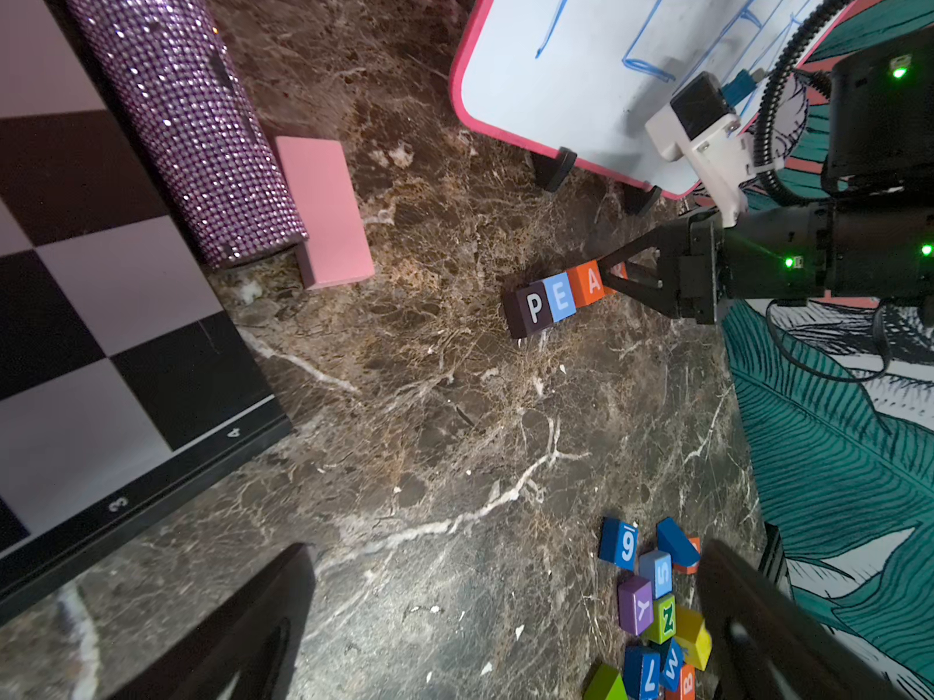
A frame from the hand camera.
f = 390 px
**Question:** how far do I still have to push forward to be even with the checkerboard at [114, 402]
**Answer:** 3.2 cm

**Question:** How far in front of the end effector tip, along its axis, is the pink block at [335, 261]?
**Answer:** 11.0 cm

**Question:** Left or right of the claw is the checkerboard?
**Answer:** left

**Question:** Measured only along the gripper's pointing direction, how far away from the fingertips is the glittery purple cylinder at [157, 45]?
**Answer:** 8.7 cm

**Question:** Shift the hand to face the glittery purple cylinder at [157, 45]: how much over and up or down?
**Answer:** left: 10.8 cm, then up: 11.0 cm

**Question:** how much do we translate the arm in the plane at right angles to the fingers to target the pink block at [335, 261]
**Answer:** left: 7.5 cm, then up: 3.8 cm

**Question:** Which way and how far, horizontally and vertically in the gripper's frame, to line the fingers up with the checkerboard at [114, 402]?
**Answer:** left: 11.3 cm, then up: 2.1 cm

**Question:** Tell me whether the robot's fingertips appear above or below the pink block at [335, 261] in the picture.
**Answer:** below

